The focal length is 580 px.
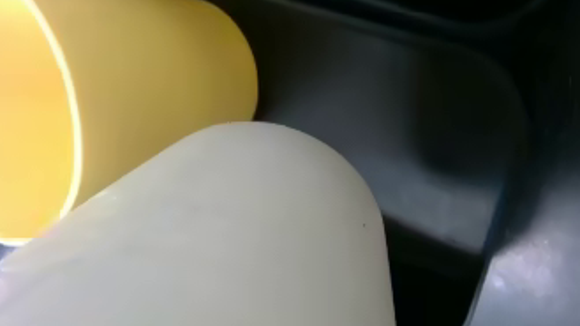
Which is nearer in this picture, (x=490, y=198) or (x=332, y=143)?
(x=490, y=198)

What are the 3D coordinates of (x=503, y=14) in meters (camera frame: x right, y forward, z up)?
(0.062, 0.165, 0.043)

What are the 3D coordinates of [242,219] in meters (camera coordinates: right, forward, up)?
(-0.007, 0.087, -0.008)

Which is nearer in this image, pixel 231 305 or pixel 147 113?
pixel 231 305

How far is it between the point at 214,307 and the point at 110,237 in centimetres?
2.0

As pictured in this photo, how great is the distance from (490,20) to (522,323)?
0.100m

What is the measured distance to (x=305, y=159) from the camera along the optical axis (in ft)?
0.383

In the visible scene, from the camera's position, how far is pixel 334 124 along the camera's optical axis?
20.4 centimetres

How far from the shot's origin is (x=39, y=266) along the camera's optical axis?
7.5cm

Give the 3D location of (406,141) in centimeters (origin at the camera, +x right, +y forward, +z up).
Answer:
(3.9, 19.1, 0.7)

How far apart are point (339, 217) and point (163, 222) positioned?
0.106 feet

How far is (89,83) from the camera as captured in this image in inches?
5.63

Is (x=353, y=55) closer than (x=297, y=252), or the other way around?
(x=297, y=252)

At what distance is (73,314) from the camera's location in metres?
0.064

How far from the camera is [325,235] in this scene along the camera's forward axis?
94 millimetres

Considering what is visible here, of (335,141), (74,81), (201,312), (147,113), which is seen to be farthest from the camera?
(335,141)

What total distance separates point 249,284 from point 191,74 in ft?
0.372

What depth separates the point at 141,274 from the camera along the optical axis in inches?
2.82

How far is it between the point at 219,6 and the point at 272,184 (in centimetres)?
13.2

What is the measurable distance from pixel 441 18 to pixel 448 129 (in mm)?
34

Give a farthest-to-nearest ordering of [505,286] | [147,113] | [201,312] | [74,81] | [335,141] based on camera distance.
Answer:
[335,141] > [505,286] > [147,113] > [74,81] > [201,312]

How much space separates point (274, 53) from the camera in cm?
21.0

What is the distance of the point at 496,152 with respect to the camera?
0.175 metres
